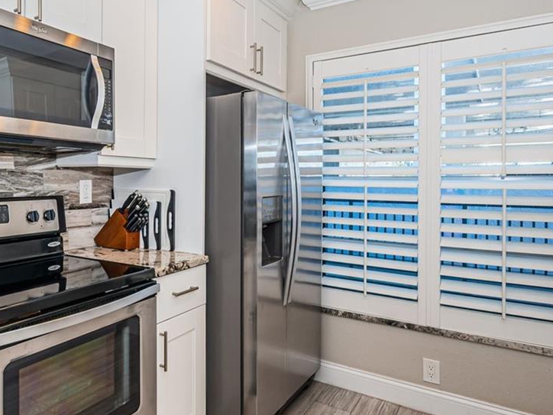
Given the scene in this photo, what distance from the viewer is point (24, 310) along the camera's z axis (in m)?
1.26

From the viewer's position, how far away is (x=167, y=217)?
235 cm

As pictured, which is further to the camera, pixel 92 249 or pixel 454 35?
pixel 454 35

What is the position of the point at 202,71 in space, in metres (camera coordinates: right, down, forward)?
(-0.38, -0.67, 2.24)

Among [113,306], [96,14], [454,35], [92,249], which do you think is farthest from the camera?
[454,35]

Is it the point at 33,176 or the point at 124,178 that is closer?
the point at 33,176

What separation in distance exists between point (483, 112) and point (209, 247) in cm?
159

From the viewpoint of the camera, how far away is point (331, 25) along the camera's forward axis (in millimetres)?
3029

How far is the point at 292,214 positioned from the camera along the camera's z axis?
255cm

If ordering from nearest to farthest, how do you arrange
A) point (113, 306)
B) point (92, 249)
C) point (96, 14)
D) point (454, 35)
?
point (113, 306)
point (96, 14)
point (92, 249)
point (454, 35)

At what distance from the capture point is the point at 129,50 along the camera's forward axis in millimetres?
2120

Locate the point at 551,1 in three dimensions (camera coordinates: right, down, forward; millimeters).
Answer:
(1296, -1026, 2592)

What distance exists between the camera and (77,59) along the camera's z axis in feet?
5.68

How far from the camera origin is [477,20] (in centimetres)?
273

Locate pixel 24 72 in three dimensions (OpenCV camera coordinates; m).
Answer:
(-0.91, -0.49, 1.53)

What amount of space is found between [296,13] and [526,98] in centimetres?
140

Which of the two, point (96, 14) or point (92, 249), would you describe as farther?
point (92, 249)

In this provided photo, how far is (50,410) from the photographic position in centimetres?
141

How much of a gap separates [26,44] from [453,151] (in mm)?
2208

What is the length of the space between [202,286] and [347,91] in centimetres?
153

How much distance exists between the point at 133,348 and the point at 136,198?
0.83 metres

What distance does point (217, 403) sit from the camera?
237cm

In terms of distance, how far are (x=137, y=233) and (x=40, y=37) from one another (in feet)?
3.48
